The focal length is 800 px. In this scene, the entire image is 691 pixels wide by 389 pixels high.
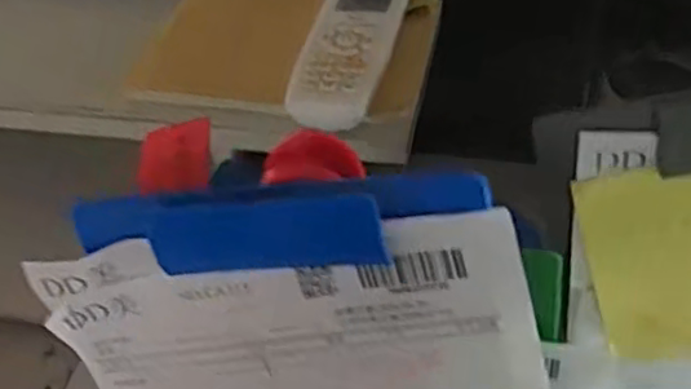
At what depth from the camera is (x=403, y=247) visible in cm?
22.1

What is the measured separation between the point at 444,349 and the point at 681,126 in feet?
0.305

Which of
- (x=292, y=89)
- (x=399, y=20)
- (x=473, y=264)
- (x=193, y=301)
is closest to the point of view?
(x=473, y=264)

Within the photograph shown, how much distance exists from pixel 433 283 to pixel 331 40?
0.283 m

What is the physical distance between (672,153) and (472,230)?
0.067 m

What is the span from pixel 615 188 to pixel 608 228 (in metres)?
0.015

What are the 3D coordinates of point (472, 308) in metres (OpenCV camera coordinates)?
(0.036, 0.032, 0.226)

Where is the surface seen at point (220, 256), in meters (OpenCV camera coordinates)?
(-0.037, 0.018, 0.233)

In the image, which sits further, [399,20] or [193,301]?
[399,20]

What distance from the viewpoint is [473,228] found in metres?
0.214

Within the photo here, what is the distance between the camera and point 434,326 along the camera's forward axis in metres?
0.233

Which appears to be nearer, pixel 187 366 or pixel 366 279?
pixel 366 279

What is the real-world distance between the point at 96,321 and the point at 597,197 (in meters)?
0.162

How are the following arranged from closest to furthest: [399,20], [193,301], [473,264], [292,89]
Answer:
[473,264] < [193,301] < [292,89] < [399,20]

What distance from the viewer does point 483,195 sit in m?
0.211

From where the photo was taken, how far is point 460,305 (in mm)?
227

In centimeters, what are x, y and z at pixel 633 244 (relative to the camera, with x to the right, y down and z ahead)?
(9.1, 1.6, 25.4)

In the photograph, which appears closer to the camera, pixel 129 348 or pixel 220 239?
pixel 220 239

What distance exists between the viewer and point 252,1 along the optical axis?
0.526 m

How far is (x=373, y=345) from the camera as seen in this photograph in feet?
0.794

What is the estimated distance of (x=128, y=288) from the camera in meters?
0.247

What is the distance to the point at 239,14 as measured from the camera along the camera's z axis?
0.522 meters

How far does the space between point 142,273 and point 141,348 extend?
0.032m
